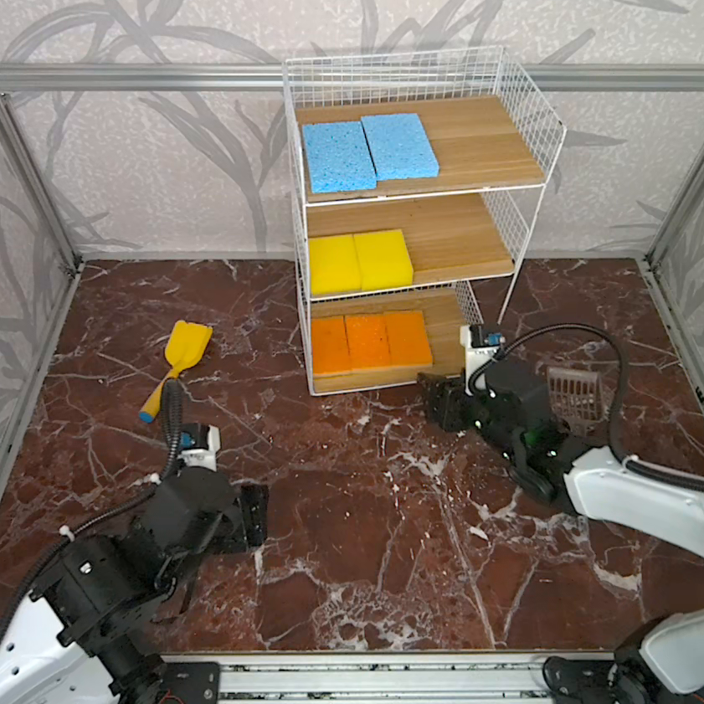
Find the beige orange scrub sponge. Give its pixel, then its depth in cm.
(339, 342), 106.8 cm
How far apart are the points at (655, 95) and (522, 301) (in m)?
0.41
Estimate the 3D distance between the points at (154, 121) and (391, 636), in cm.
87.1
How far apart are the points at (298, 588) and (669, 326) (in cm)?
82.5
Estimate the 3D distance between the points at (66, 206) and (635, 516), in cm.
106.9
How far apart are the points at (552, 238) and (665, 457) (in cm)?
49.2
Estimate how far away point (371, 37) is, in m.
0.94
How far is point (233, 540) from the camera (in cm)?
67.2
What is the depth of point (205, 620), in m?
0.81
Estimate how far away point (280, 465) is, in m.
0.96
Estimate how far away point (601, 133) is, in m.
1.07
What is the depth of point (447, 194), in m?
0.74
